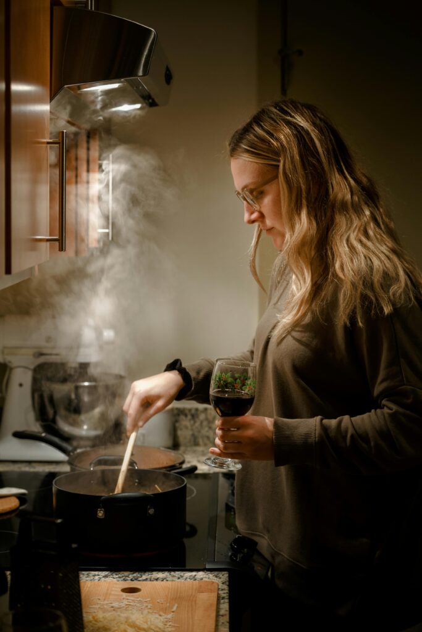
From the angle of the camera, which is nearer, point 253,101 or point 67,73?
point 67,73

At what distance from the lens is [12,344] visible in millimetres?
2400

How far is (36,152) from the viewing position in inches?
45.5

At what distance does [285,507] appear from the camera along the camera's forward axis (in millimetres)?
1273

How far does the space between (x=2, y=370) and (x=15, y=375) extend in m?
0.12

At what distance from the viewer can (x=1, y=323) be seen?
94.6 inches

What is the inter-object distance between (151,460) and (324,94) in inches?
55.6

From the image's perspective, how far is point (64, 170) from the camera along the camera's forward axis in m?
1.30

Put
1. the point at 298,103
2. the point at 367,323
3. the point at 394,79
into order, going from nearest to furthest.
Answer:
the point at 367,323
the point at 298,103
the point at 394,79

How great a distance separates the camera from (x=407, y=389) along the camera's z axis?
110 centimetres

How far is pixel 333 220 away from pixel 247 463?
1.84ft

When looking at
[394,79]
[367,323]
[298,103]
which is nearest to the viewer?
[367,323]

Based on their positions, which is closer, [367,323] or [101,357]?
[367,323]

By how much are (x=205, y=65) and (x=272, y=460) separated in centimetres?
165

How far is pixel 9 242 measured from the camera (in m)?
0.98

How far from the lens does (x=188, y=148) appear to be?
2379mm

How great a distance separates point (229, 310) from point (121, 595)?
4.62 feet

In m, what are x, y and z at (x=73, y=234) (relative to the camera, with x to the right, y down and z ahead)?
(-0.43, -0.26, 2.00)

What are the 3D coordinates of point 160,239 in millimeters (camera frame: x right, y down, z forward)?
(-190, -292, 2426)

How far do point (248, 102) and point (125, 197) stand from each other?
576 mm

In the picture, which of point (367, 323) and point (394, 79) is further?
point (394, 79)

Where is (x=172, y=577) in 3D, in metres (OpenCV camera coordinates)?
(-0.08, 0.51, 1.25)

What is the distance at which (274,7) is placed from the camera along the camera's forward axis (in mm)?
2283
